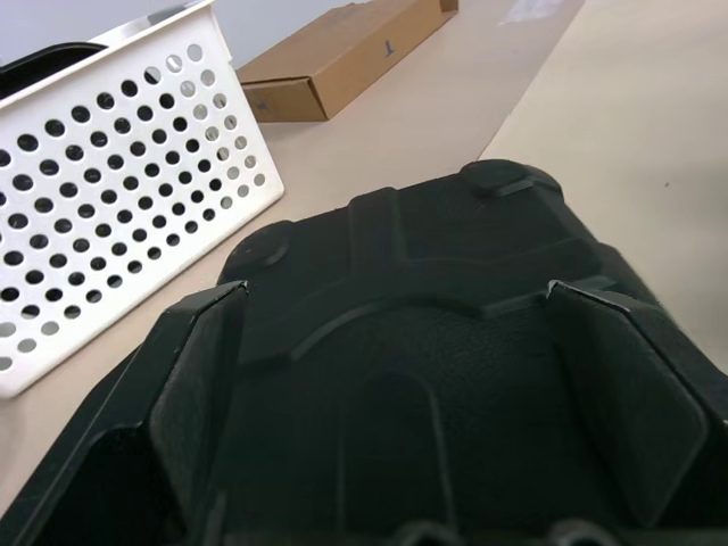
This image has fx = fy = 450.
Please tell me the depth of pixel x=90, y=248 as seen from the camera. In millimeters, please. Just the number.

267

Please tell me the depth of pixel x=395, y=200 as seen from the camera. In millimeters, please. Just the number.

167

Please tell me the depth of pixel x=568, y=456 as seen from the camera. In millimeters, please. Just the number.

80

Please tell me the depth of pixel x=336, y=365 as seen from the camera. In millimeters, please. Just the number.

107

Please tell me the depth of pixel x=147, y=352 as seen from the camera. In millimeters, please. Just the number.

68

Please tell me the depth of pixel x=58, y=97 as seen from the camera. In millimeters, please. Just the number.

233

